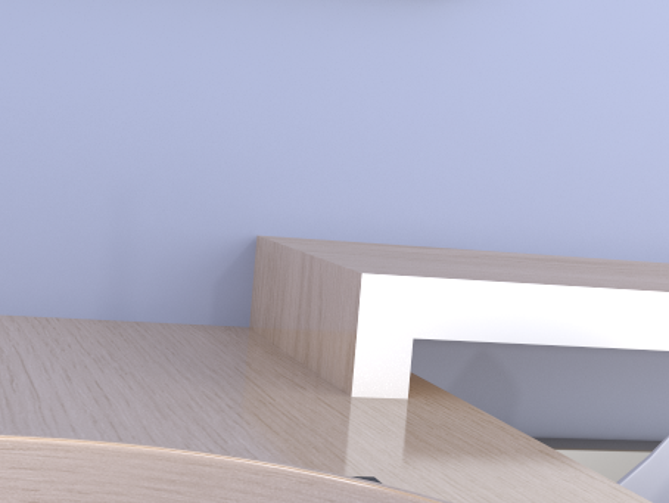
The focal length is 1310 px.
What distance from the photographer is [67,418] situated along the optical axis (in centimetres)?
108

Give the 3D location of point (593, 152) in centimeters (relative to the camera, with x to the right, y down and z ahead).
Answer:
(36, -14, 185)

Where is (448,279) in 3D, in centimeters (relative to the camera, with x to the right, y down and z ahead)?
(11, 3, 131)

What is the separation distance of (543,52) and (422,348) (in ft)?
1.45

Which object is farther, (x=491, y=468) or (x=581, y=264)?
(x=581, y=264)

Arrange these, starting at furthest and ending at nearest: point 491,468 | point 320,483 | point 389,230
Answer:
point 389,230 > point 491,468 > point 320,483

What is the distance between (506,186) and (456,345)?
0.23 m

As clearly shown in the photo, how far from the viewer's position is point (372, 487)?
0.61 m

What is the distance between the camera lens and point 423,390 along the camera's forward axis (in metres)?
1.37

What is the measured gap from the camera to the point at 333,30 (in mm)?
1727

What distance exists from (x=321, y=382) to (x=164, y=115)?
0.49m

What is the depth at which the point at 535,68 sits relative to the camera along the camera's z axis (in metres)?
1.81

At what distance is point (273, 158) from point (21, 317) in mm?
384

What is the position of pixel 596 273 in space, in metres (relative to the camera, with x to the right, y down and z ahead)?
(0.31, 0.03, 1.56)

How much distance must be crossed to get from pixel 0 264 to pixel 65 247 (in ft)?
0.27

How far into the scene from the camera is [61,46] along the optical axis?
5.35 feet

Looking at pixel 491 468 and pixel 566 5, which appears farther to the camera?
pixel 566 5

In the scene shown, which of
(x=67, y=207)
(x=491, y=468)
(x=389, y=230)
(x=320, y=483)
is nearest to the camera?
(x=320, y=483)

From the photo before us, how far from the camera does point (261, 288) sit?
5.51 ft

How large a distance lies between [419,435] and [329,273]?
11.8 inches

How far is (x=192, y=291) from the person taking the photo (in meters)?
1.71

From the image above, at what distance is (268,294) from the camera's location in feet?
5.38
